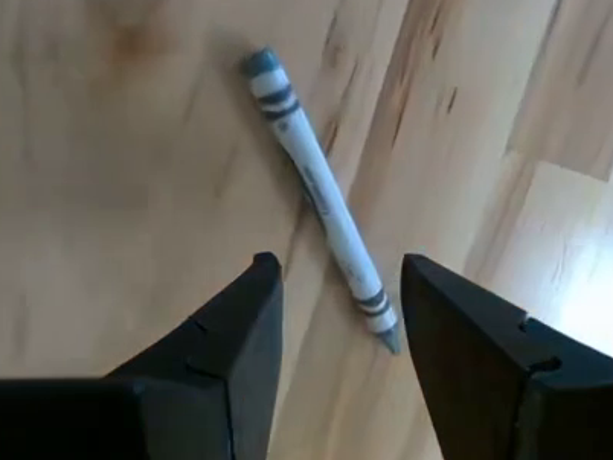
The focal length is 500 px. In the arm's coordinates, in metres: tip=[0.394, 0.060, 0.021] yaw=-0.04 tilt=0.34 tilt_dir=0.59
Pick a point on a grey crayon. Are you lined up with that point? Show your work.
Grey crayon: pixel (324, 204)
Going straight down, the gripper lands at: (315, 244)
Offset right in the picture ≈ 0.002 m
Offset up in the picture ≈ 0.011 m
Picture right, in the arm's axes = (cos(yaw), sin(yaw)) = (cos(-0.04), sin(-0.04)) = (0.999, -0.040)
Picture up, in the arm's axes = (-sin(yaw), cos(yaw)) = (0.040, 0.999)
Move = offset right × picture right + offset up × picture up = 0.002 × (0.999, -0.040) + 0.011 × (0.040, 0.999) = (0.002, 0.011) m
Goal = tip + move = (0.394, 0.060) + (0.002, 0.011) = (0.396, 0.071) m
Length of the move = √(0.002² + 0.011²) = 0.011 m
Lined up (within 0.02 m)? 0.011 < 0.02, so yes
